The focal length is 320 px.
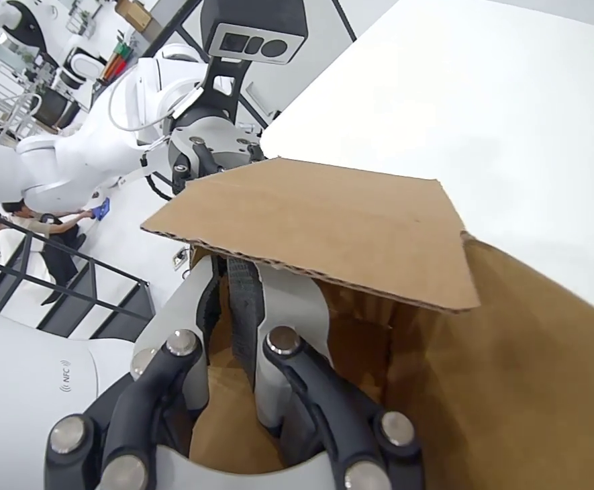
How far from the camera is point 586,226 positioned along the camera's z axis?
353mm

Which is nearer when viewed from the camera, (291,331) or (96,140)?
(291,331)

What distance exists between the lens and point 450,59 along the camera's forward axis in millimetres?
565

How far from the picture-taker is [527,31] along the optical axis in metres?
0.50

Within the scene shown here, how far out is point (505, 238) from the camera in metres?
0.39

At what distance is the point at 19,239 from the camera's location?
5.190ft

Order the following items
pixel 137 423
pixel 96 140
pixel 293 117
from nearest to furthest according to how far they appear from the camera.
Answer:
pixel 137 423 < pixel 96 140 < pixel 293 117

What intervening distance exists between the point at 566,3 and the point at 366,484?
6.099 ft

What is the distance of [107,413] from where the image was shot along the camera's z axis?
7.0 cm

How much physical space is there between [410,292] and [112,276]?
2521 mm

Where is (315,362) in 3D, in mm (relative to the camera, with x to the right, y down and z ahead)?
(4, 30, 81)

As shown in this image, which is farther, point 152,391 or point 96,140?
point 96,140

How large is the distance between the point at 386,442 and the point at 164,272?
6.921 feet

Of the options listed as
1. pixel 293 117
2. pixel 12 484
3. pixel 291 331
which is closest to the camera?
pixel 291 331

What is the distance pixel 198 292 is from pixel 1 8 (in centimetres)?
218.9

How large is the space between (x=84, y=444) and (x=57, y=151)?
1.721 feet

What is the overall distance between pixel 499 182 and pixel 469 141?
83 millimetres

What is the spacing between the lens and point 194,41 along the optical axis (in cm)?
92.0

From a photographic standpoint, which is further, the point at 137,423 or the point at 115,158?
the point at 115,158

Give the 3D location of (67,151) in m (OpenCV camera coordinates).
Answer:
(-0.331, -0.136, 0.430)

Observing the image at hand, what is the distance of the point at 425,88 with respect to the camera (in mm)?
570

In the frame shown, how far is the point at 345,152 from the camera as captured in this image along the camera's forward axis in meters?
0.61

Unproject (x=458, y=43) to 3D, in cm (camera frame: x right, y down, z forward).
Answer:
(26.6, -33.6, 57.2)
